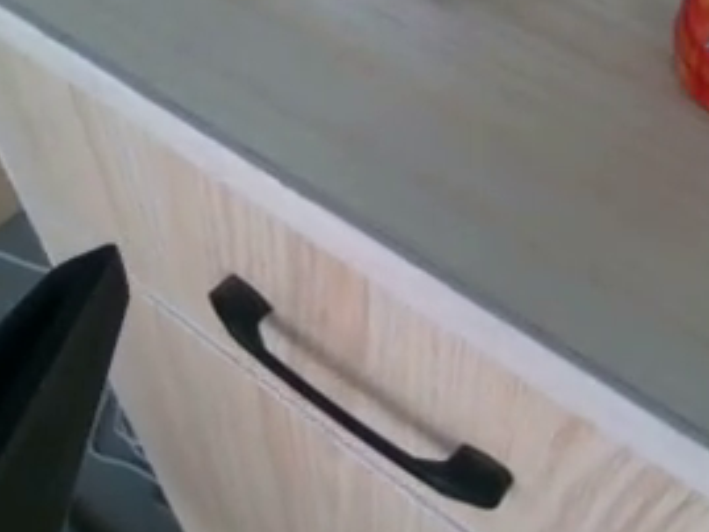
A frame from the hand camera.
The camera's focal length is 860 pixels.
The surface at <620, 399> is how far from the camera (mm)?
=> approximately 223 millimeters
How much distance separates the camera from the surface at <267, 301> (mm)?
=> approximately 330 millimeters
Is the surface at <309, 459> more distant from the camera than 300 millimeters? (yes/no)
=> yes
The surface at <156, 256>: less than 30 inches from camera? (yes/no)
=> yes
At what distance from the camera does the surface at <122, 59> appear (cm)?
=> approximately 30.4 centimeters
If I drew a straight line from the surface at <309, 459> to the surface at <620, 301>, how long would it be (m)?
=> approximately 0.237 meters
